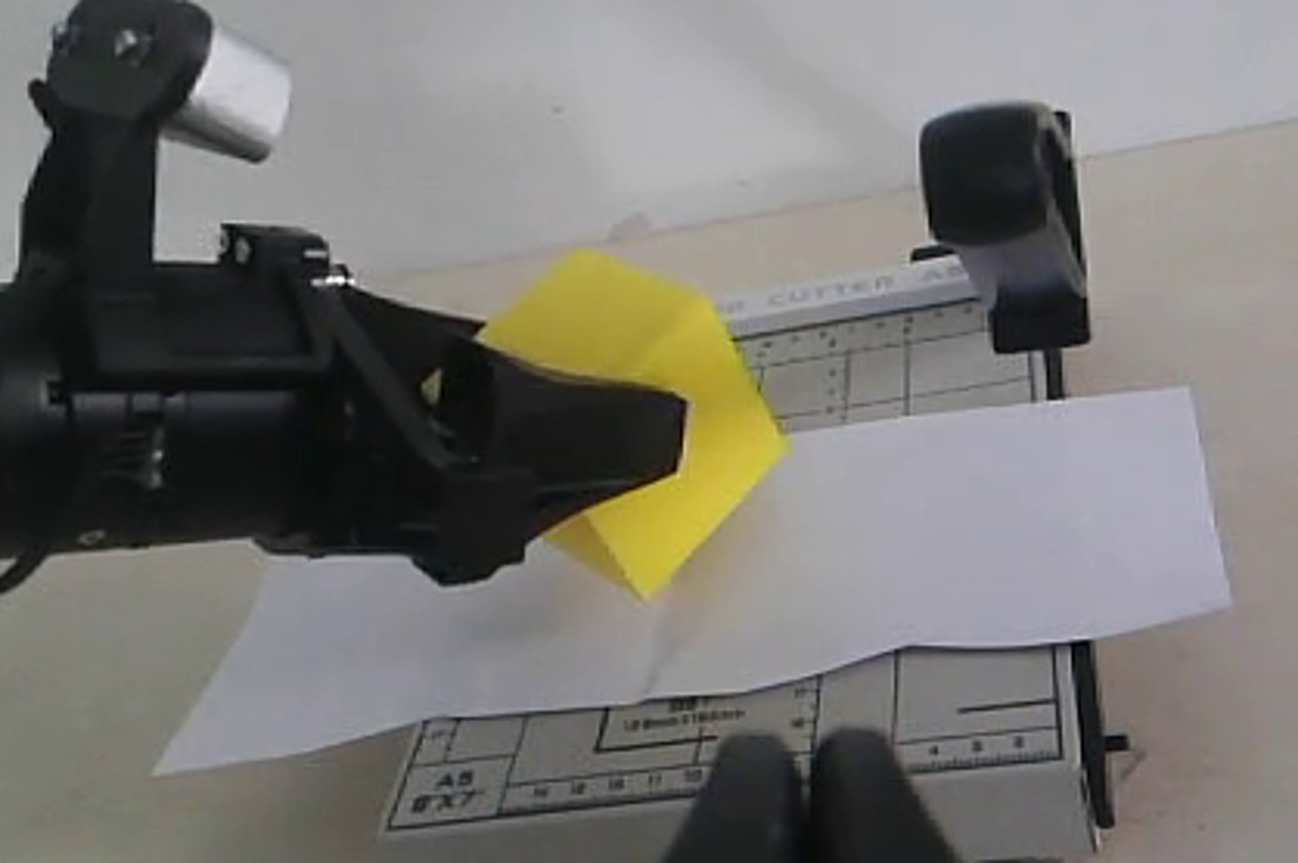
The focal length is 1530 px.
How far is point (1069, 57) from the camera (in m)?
0.628
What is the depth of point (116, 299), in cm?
31.2
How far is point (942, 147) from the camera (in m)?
0.314
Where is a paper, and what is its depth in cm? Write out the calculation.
Location: (1023, 526)
Edge pixels: (238, 642), (1208, 496)
Size in pixels = √((1208 - 238)² + (642 - 496)²) = 981 px
Actual size ≈ 29.2 cm
Distance from the camera = focal length × actual size / size in pixels = 1530 × 29.2 / 981 = 45.5 cm
